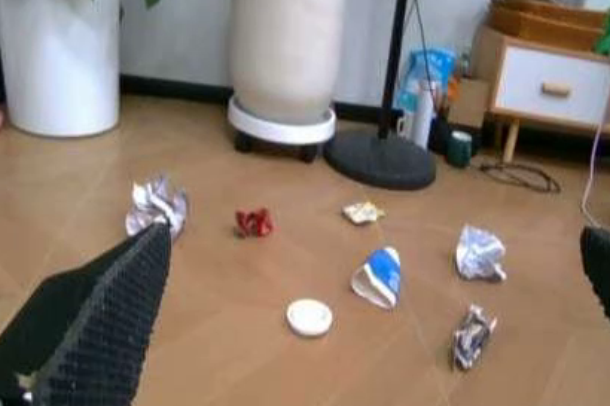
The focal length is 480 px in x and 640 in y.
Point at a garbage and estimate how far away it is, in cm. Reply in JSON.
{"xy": [479, 252], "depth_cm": 122.4}
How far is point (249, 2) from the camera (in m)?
1.523
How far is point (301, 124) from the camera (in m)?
1.632
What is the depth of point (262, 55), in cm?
153.8
